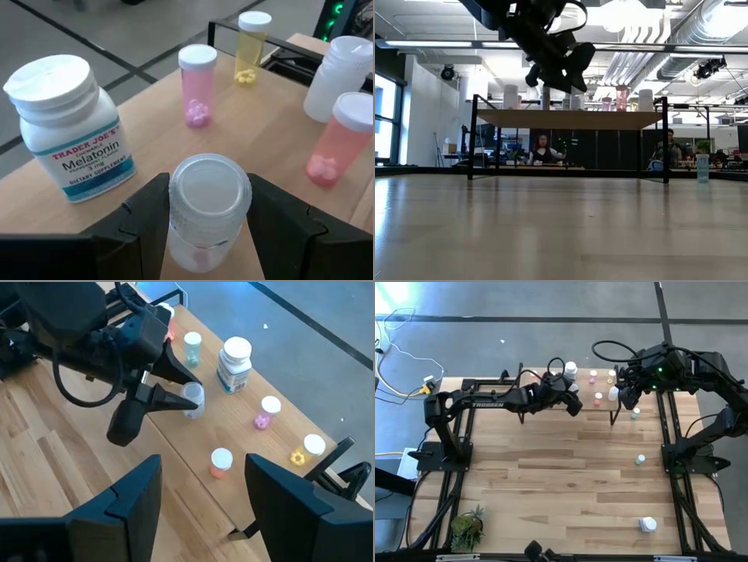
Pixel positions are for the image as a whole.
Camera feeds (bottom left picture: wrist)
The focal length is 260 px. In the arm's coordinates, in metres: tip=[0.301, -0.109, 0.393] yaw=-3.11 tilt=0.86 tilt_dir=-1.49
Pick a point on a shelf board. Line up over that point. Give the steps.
Shelf board: at (194, 420)
Spot straight below the gripper: (202, 538)
Gap right in the image ≈ -0.009 m
Gap up in the image ≈ 0.161 m
Image right, in the arm's axes = (cos(yaw), sin(yaw)) = (cos(-3.11), sin(-3.11)) = (-1.000, -0.032)
Image up, in the arm's axes = (-sin(yaw), cos(yaw)) = (0.032, -1.000)
Move = gap right * image right + gap up * image up = -0.009 * (-1.000, -0.032) + 0.161 * (0.032, -1.000) = (0.014, -0.161) m
Target = tip + move = (0.301, -0.109) + (0.014, -0.161) = (0.315, -0.270) m
Length of the move = sqrt(0.014^2 + (-0.161)^2) = 0.162 m
Lined up to begin with (within 0.02 m)? 0.162 >= 0.02, so no
